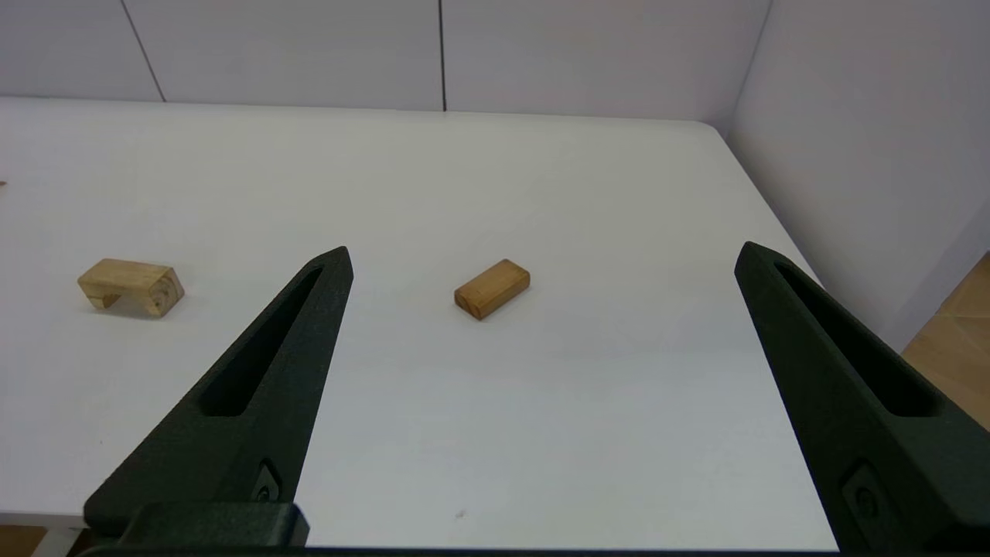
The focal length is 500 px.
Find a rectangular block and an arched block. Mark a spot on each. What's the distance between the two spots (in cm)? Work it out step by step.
Rectangular block: at (493, 288), depth ≈ 38.6 cm
Arched block: at (130, 287), depth ≈ 35.6 cm
Difference in the image plane ≈ 26.1 cm
Depth difference = 38.6 − 35.6 = 3.0 cm
Total distance = √(difference in the image plane² + depth difference²) = √(26.1² + 3.0²) = 26.3 cm
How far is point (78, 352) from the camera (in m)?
0.350
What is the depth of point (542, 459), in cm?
29.4
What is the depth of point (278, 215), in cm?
48.7
